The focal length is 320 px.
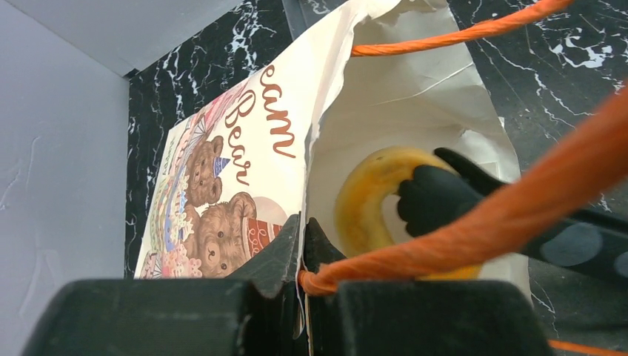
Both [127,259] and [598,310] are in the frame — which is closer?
[598,310]

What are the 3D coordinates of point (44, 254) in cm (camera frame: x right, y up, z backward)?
(-33.0, -9.2, -39.5)

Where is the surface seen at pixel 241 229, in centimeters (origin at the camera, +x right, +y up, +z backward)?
(-3.7, -2.6, -17.5)

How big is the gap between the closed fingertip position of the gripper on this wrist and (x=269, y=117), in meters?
0.063

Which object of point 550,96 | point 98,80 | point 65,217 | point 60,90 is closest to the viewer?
point 550,96

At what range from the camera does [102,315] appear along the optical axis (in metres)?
0.031

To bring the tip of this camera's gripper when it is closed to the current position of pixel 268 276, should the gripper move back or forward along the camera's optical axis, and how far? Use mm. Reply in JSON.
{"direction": "back", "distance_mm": 72}

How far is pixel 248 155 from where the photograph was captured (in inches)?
7.11

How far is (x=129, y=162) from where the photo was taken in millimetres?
519

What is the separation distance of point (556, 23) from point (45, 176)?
625 millimetres

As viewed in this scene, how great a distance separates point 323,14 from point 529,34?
0.251 m

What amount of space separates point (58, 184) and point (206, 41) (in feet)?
1.041

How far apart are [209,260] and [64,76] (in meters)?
0.528

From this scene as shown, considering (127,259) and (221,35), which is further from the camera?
(221,35)

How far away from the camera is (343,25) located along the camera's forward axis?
0.149 metres

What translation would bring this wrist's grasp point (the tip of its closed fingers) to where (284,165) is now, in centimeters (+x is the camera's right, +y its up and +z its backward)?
(-1.0, 2.7, -1.4)

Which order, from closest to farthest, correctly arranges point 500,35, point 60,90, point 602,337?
1. point 602,337
2. point 500,35
3. point 60,90

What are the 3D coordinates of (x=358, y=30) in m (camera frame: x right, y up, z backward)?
(0.023, 0.069, -0.147)

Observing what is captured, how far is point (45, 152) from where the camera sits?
1.463 feet

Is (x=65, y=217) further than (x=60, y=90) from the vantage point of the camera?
No

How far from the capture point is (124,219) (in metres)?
0.475

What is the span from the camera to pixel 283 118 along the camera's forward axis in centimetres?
17.1

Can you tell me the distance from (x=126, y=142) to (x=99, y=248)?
18.7 centimetres

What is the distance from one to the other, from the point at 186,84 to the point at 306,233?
491mm

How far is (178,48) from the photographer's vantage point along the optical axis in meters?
0.578

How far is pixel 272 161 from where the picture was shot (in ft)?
0.554

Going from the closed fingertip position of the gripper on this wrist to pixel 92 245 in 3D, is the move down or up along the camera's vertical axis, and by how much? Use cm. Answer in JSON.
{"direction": "down", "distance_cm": 7.2}
